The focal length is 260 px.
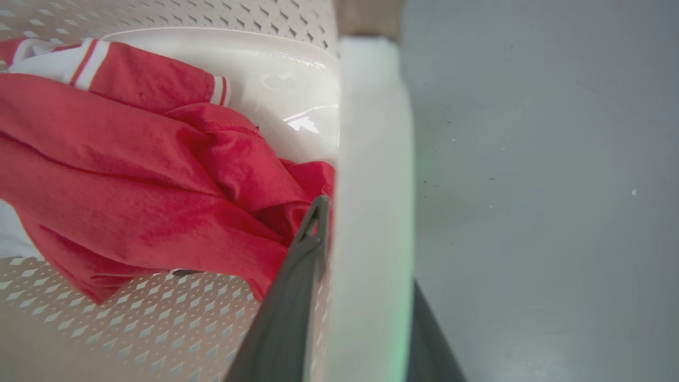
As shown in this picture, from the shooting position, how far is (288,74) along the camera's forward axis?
0.654 feet

